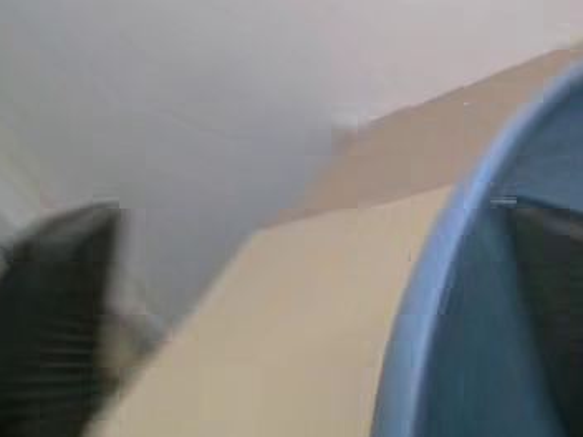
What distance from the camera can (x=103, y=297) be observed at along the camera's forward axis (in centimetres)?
8.6

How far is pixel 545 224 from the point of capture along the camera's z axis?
9.1 centimetres

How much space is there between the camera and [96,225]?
88 mm

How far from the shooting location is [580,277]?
0.083 metres

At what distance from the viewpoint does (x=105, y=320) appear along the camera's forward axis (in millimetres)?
86

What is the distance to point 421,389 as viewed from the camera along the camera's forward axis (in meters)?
0.084

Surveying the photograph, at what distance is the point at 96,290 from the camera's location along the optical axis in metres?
0.084

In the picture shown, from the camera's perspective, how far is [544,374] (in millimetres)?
92
